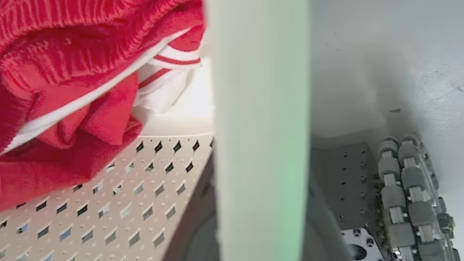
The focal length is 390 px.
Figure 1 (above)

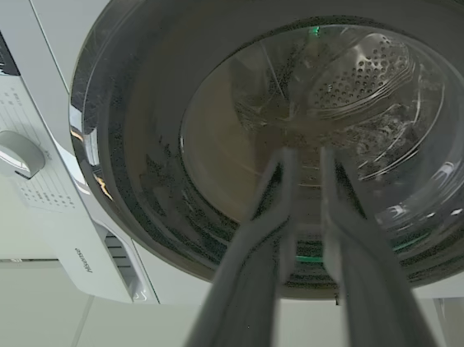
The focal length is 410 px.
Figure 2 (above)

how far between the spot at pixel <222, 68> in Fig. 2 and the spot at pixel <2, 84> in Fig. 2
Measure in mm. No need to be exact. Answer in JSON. {"answer_mm": 211}
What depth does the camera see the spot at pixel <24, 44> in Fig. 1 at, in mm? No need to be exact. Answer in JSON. {"answer_mm": 156}
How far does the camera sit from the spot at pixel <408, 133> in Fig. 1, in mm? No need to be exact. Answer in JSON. {"answer_mm": 457}
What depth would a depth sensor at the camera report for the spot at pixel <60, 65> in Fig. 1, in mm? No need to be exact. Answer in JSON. {"answer_mm": 159}
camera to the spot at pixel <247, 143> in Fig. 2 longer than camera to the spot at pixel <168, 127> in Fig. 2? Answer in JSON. {"answer": true}
